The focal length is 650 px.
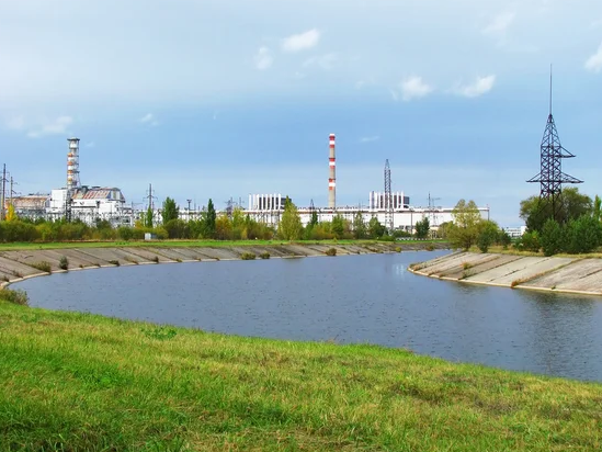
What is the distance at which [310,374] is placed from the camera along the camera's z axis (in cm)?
1069

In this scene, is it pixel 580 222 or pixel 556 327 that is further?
pixel 580 222

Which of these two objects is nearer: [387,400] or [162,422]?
[162,422]

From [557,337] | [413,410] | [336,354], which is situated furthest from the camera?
[557,337]

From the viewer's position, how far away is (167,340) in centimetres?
1442

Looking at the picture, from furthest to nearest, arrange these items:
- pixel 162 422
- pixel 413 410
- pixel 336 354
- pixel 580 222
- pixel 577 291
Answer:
1. pixel 580 222
2. pixel 577 291
3. pixel 336 354
4. pixel 413 410
5. pixel 162 422

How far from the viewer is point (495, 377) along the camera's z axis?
41.4ft

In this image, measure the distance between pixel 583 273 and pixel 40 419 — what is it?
46609 millimetres

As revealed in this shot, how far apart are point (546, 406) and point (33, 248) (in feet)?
218

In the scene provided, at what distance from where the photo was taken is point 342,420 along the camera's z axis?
6878mm

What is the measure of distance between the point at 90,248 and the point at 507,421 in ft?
241

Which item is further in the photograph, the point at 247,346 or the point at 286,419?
the point at 247,346

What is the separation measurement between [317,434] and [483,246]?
63.3 metres

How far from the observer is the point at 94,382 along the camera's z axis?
781 cm

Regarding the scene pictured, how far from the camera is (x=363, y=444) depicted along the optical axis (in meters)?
6.13

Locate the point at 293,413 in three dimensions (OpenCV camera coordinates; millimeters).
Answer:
(-84, 2032, 7052)

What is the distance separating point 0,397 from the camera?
646 cm

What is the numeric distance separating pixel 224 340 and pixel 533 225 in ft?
185

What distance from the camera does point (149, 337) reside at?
14.7m

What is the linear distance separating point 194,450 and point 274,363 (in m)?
6.18

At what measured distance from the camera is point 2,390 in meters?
6.86

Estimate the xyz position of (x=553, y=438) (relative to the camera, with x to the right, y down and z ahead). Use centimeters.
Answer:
(274, 230, 707)

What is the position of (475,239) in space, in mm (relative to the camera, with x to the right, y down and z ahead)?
(19983, 1572, 74452)
